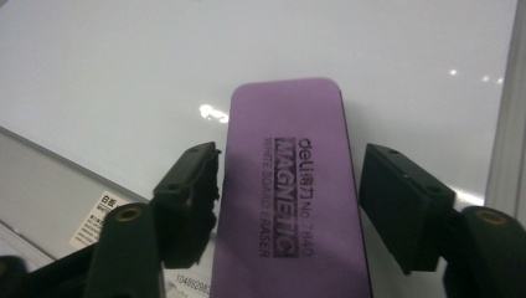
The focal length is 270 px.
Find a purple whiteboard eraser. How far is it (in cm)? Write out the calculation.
Position in the image: (290, 251)
Opposite edges: (223, 188), (354, 188)
Apparent size = 354 - 223 = 131 px
Actual size ≈ 4.1 cm
Depth = focal length · actual size / apparent size = 270 · 4.1 / 131 = 8.5 cm
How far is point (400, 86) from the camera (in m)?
0.15
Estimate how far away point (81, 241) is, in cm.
13.9
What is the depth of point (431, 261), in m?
0.07
